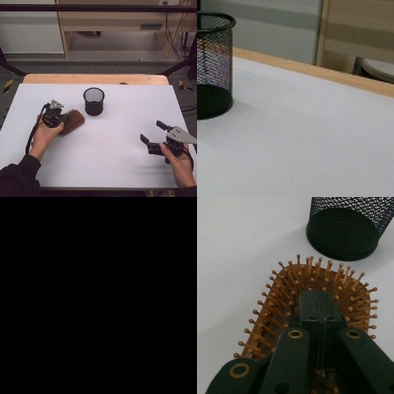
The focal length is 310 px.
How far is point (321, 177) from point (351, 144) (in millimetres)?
63

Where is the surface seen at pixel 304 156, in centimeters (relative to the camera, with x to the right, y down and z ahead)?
(0.8, 5.3, 28.5)

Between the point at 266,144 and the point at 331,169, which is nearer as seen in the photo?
the point at 331,169

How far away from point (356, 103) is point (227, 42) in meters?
0.17

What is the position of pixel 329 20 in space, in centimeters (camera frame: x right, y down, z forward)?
(14.6, -36.0, 153.2)

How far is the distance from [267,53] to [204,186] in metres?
1.50

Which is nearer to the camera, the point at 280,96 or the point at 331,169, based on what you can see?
the point at 331,169

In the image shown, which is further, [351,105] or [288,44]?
[288,44]

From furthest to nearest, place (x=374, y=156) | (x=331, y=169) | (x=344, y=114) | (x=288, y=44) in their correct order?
(x=288, y=44), (x=344, y=114), (x=374, y=156), (x=331, y=169)

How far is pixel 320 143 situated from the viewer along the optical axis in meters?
0.31

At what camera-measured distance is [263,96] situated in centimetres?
39.1

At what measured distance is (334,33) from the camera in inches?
60.71

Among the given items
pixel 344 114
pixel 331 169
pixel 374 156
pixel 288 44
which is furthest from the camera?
pixel 288 44

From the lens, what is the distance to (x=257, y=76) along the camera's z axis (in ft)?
1.48

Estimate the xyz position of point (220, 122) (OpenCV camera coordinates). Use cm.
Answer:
(-8.1, 2.5, 32.6)

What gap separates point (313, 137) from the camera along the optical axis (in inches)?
12.38

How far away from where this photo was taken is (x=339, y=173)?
0.878 feet

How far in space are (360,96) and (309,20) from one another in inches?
46.64

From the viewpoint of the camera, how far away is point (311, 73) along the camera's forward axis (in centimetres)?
52.1

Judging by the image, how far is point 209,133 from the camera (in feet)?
0.99

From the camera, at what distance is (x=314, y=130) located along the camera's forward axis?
328 mm

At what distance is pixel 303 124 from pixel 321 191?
0.10 meters

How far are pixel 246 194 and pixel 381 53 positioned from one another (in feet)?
4.42
